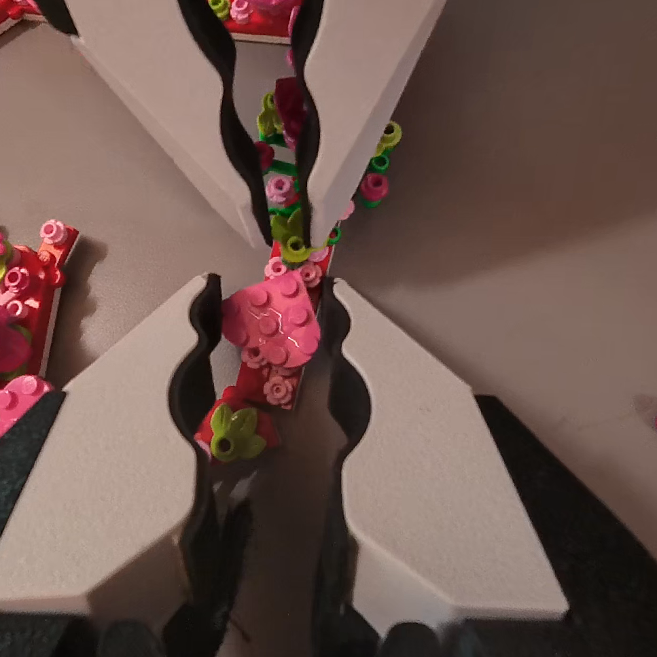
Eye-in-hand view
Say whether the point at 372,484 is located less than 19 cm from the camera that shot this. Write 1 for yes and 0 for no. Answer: 1
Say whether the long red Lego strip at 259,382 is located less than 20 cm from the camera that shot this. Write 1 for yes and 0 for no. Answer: 1
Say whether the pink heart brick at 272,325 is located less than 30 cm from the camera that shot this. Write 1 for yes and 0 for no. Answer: 1
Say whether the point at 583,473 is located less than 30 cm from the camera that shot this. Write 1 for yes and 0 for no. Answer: 1
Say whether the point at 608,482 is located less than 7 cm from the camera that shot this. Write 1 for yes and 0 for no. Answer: 0
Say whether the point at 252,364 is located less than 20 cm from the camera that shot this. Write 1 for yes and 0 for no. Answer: 1
